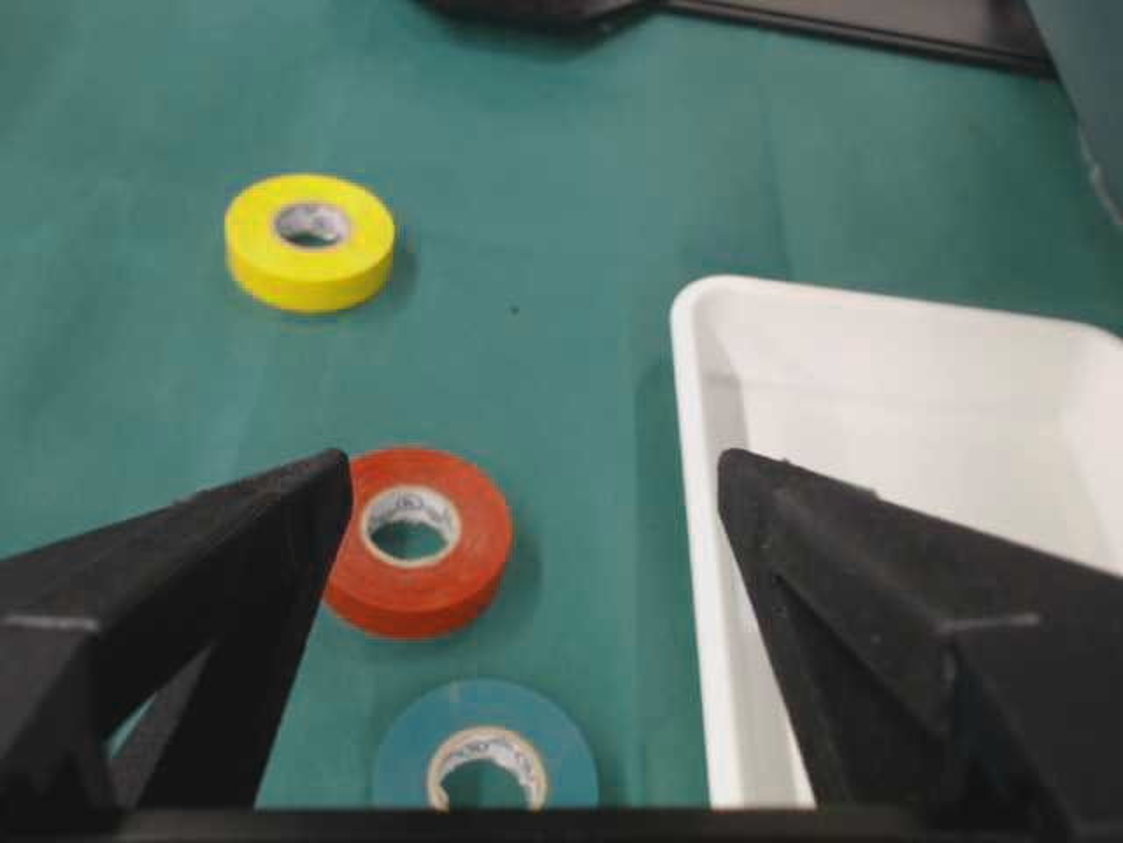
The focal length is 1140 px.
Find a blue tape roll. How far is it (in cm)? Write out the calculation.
Location: (497, 720)
Endpoints: (383, 743), (585, 743)
Size in pixels = 585 − 383 = 202 px
True size ≈ 6.3 cm
Depth = focal length × true size / size in pixels = 1140 × 6.3 / 202 = 35.6 cm
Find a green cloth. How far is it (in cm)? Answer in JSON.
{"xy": [564, 180], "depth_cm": 56.3}
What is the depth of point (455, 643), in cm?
39.0
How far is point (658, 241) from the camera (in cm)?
54.6
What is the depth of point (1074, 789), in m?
0.08
